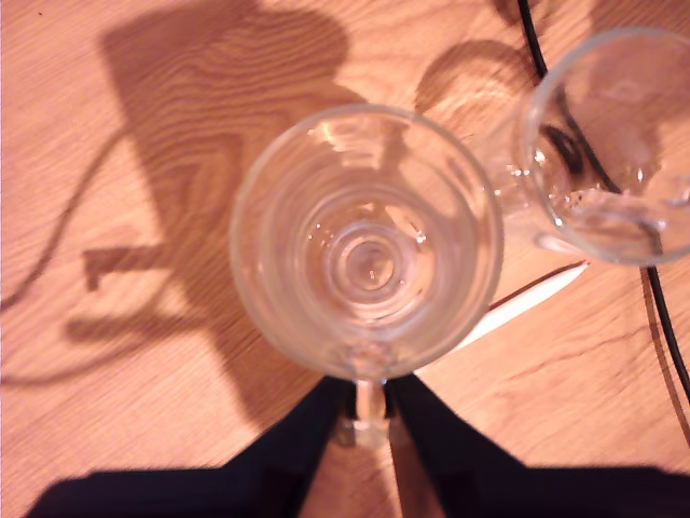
Q: Checking: how far is the surface at 439,77 from my camera right now? (in m) Digits only.
A: 0.235
Q: How far away from the viewer does the surface at 50,350 sit? (in m) Digits only.
A: 0.222
Q: Find how much deeper the surface at 100,249 is than the surface at 481,460 in this image. (in m) Digits only.
A: 0.143
Q: How far away does the surface at 237,414 sit from the point where this was shot? (in m) Digits only.
A: 0.231
Q: Estimate how far from the lens the surface at 261,401 is. (in m) Digits only.
A: 0.232
Q: So how far is the surface at 100,249 from the surface at 237,414? (in m) Digits only.
A: 0.099
Q: Report the depth value at the surface at 618,23. (in m) Digits only.
A: 0.242
